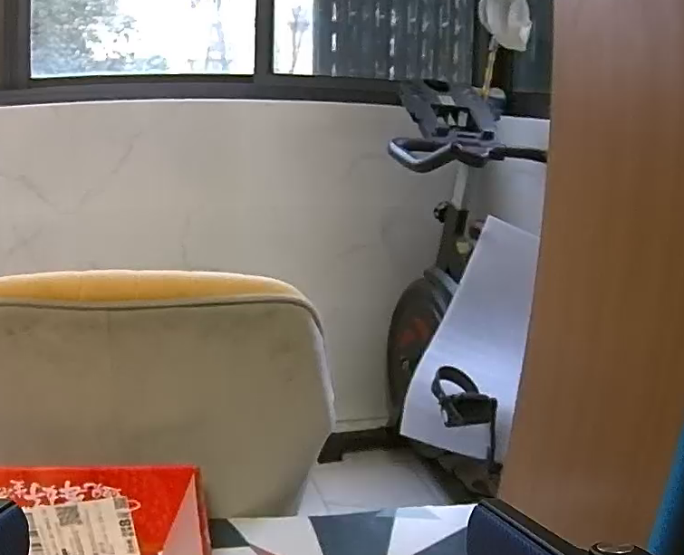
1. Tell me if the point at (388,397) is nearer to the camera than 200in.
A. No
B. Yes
B
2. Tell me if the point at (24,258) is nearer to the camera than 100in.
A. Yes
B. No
A
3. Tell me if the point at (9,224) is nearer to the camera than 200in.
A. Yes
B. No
A
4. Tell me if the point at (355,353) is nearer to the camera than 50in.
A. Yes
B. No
B
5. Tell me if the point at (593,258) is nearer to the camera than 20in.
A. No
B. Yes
A
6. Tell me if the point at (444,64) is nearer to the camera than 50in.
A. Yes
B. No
B
